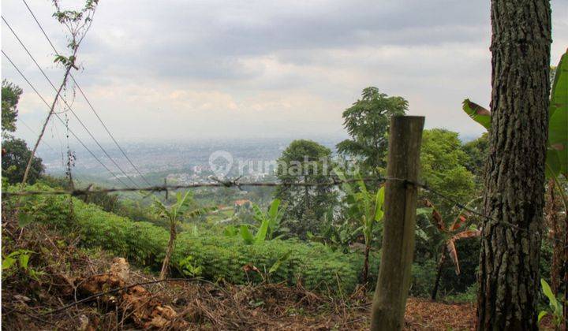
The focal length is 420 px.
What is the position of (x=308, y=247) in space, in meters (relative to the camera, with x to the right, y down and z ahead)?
(0.42, 1.44, 7.34)

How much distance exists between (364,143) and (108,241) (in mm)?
11236

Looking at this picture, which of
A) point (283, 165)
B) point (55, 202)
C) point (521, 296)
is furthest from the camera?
point (283, 165)

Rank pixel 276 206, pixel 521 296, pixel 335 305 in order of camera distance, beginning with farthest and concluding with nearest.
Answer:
pixel 276 206
pixel 335 305
pixel 521 296

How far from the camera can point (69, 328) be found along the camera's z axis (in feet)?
8.94

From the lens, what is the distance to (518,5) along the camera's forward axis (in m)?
2.72

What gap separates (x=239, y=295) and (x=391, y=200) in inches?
110

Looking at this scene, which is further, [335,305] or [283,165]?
[283,165]

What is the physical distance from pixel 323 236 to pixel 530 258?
6.30 meters

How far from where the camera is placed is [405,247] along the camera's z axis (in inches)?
73.8

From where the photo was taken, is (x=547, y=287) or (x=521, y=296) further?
(x=547, y=287)

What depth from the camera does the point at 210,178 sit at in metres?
2.21

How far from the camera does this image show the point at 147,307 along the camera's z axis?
3.11 meters

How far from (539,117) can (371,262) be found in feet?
17.5

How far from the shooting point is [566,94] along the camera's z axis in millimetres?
3373

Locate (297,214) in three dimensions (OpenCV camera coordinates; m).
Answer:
(0.51, 1.82, 15.56)

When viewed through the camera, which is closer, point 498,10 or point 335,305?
point 498,10

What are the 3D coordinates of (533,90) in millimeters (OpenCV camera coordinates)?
(1593, -481, 2689)

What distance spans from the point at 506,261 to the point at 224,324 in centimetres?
209

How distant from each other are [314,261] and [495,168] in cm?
407

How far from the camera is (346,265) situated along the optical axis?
6.44 meters

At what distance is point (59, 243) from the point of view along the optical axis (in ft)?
14.2

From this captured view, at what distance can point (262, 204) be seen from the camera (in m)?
11.7
